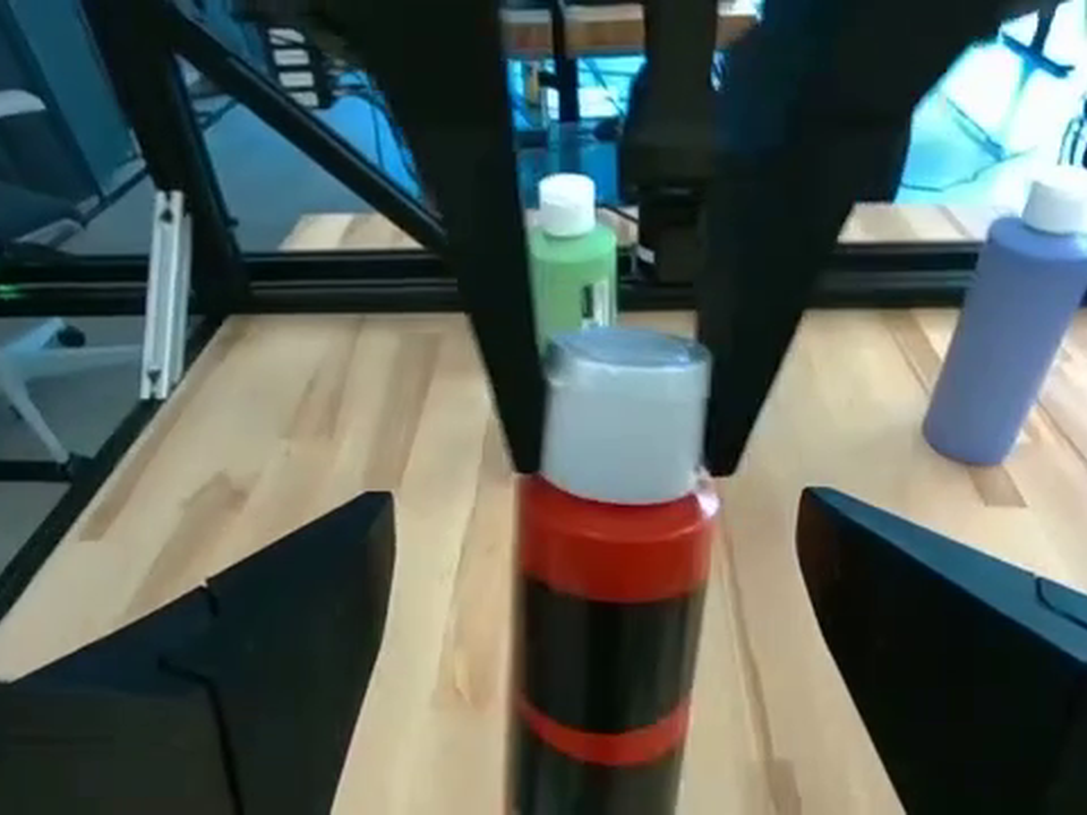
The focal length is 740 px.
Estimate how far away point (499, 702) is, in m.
0.327
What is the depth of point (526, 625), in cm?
11.9
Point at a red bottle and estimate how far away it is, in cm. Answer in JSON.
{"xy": [612, 601], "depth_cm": 10.9}
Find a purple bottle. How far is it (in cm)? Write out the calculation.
Pixel: (1015, 318)
Endpoints: (957, 461), (1074, 168)
Apparent size = √((1074 - 957)² + (461 - 168)²) = 315 px
Actual size ≈ 16.4 cm
Distance = focal length · actual size / apparent size = 740 · 16.4 / 315 = 38.5 cm
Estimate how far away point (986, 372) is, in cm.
39.2
